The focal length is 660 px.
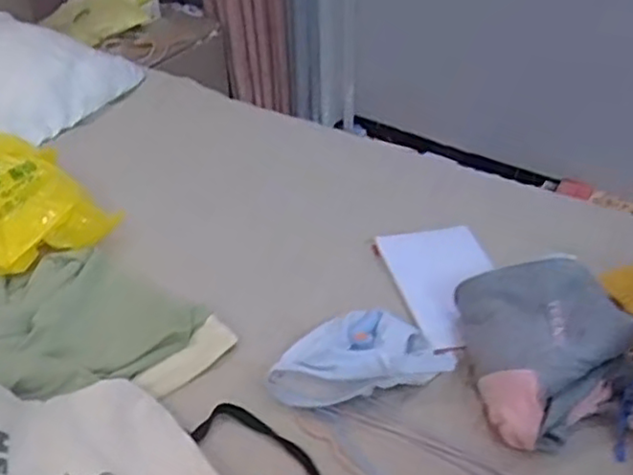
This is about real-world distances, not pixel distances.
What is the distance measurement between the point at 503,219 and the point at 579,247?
0.620ft

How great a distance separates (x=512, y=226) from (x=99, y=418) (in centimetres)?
95.2

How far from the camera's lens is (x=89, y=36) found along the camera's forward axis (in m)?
1.900

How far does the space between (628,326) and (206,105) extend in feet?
3.245

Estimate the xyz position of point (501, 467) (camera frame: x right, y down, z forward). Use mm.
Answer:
(192, 240, 692)

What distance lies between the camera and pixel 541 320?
2.532 ft

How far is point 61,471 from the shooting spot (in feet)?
2.056

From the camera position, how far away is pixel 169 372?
30.15 inches

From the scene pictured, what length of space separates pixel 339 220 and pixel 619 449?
871 millimetres

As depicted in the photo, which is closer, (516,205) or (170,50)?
(516,205)

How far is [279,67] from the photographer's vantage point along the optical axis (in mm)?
2006

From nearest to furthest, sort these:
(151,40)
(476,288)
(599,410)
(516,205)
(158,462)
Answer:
1. (158,462)
2. (599,410)
3. (476,288)
4. (516,205)
5. (151,40)

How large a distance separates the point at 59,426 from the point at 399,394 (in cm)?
36.8

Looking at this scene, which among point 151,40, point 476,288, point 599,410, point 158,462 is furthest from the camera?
point 151,40

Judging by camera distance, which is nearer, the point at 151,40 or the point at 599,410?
the point at 599,410

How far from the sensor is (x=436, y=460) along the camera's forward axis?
2.291 feet

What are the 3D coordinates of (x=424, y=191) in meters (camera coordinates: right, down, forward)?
(0.218, -0.094, 1.333)

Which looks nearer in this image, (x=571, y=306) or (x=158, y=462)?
(x=158, y=462)

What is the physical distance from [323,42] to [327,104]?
0.292 m

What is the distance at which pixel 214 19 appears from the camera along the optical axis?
6.392 feet

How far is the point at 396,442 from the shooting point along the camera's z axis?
0.717 m

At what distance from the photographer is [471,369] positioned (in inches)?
30.33

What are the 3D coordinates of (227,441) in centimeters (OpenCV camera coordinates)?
(-9.7, 22.2, 71.5)
